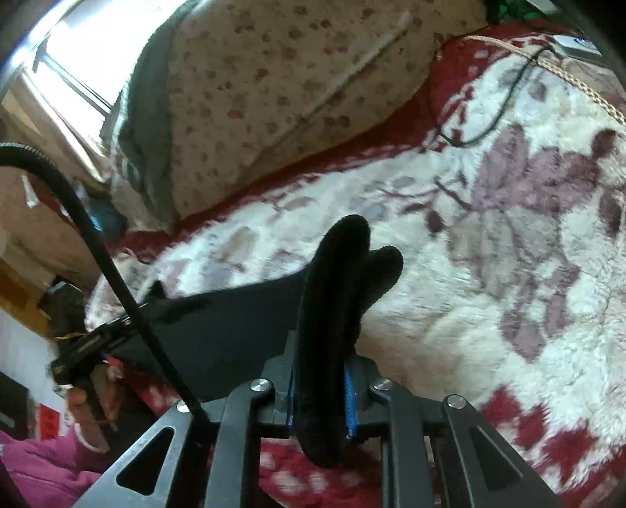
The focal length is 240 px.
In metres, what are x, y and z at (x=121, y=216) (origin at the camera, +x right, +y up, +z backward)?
(-1.123, 0.350, -1.024)

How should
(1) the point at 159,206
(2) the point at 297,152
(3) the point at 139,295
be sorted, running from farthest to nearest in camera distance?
(1) the point at 159,206
(3) the point at 139,295
(2) the point at 297,152

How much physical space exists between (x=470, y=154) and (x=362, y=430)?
0.809 feet

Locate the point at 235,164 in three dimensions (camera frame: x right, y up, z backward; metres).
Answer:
(-0.182, 0.256, -0.483)

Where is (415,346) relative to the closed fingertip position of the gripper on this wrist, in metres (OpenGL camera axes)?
(0.063, -0.008, -0.012)

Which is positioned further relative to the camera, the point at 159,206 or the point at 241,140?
the point at 159,206

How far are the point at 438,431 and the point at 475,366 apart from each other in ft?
0.24

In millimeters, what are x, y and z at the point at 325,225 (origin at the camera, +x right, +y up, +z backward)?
(10, 54, -248)

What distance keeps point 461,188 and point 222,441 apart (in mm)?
247

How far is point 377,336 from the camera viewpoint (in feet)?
0.52

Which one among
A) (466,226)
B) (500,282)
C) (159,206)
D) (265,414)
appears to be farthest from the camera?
(159,206)

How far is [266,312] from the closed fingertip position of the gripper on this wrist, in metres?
0.10

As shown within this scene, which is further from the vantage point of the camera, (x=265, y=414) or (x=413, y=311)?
(x=413, y=311)

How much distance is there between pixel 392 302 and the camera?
165 millimetres

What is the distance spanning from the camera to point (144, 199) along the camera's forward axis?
26.16 inches

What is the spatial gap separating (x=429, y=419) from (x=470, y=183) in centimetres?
20.8

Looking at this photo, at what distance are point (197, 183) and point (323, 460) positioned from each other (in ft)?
2.18

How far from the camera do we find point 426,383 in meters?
0.13

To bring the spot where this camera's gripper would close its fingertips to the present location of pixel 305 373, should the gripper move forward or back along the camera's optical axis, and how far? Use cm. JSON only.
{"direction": "back", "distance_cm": 4.6}

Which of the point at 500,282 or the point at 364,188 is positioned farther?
the point at 364,188

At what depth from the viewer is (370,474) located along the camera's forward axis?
0.355 feet

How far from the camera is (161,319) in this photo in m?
0.29

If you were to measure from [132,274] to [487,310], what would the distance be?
0.94 m

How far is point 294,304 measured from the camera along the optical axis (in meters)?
0.21

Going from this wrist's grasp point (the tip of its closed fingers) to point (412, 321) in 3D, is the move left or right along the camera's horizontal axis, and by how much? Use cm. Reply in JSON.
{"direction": "right", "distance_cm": 6.3}

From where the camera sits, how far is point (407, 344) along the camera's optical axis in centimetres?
14.5

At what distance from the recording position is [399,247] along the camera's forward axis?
184 mm
